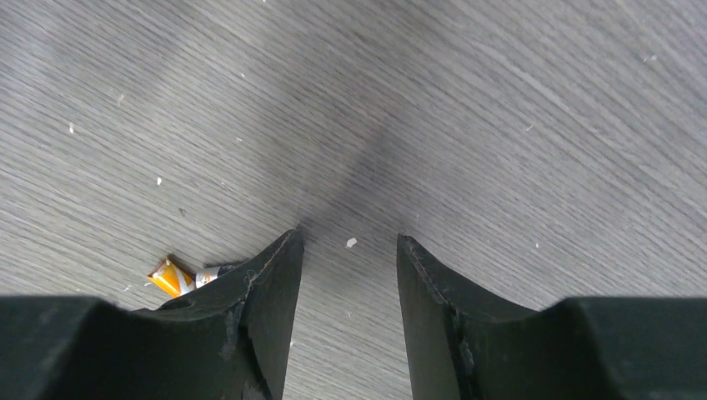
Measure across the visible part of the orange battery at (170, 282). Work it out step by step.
True span ≈ 1.1 cm
Opposite edges: (164, 290), (181, 269)
Apparent span = √((181 − 164)² + (290 − 269)²) = 27 px
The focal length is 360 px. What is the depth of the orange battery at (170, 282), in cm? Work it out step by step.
Distance = focal length × true span ÷ apparent span = 360 × 1.1 ÷ 27 = 14.7 cm
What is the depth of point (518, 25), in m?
0.125
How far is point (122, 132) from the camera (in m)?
0.133
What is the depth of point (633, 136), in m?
0.141
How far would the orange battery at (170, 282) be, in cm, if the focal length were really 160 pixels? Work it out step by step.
Distance = focal length × true span ÷ apparent span = 160 × 1.1 ÷ 27 = 6.5 cm
